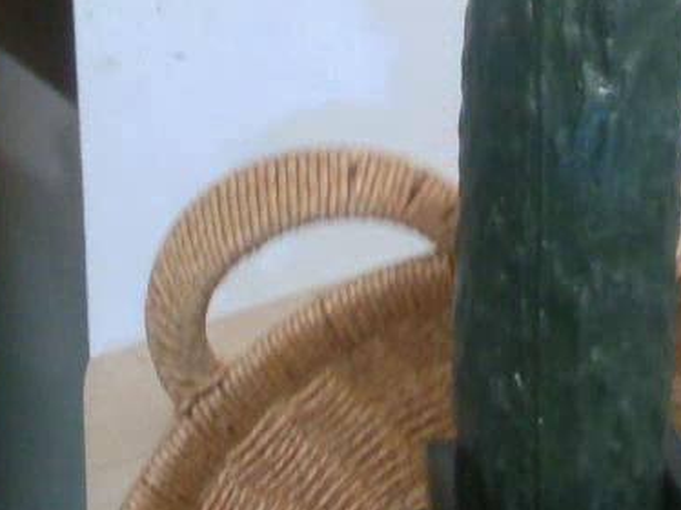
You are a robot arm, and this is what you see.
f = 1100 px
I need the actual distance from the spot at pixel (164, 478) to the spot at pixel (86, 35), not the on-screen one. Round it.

11 in.

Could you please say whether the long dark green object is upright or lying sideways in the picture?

It appears upright in the picture, running from top to bottom.

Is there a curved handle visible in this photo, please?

Yes, there is.

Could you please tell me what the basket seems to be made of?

Woven wicker or rope-like fibre

